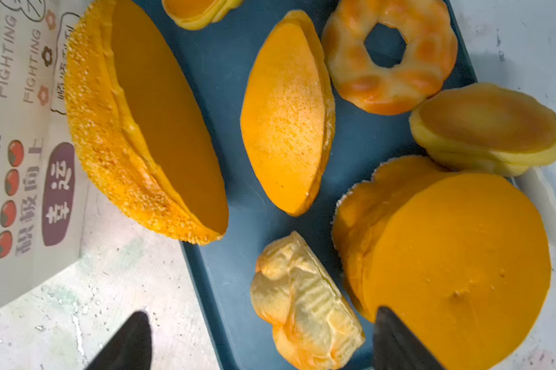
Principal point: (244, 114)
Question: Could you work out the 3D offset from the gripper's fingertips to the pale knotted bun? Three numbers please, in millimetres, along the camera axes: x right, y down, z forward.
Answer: 29, 44, 108

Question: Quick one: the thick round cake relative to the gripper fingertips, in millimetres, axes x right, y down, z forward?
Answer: 116, 24, 103

